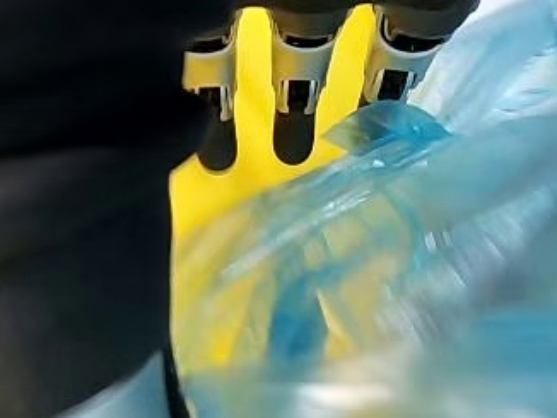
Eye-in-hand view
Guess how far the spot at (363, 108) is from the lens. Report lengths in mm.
159
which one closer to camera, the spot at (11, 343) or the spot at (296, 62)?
spot at (11, 343)
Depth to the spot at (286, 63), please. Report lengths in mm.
133
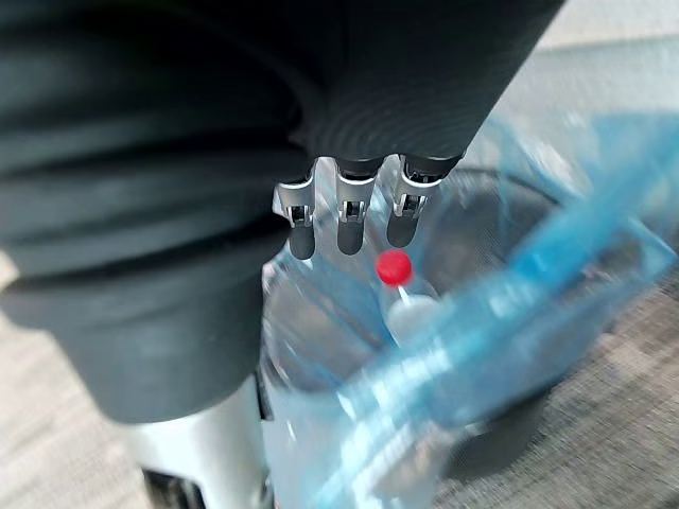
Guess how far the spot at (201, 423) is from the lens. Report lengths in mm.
66
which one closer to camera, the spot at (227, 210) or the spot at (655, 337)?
spot at (227, 210)
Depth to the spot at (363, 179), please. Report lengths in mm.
130
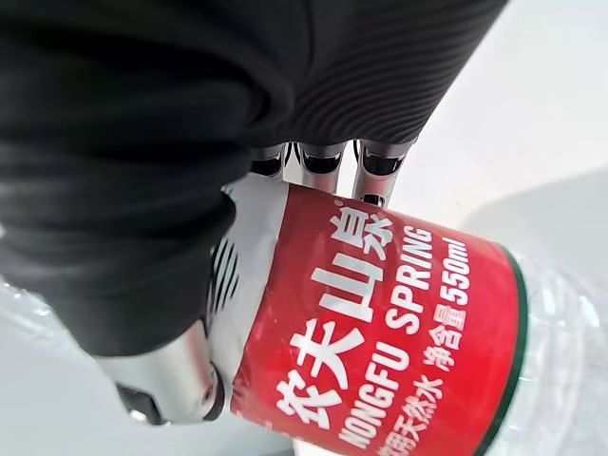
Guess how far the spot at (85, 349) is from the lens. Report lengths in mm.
66
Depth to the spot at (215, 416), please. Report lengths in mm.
91
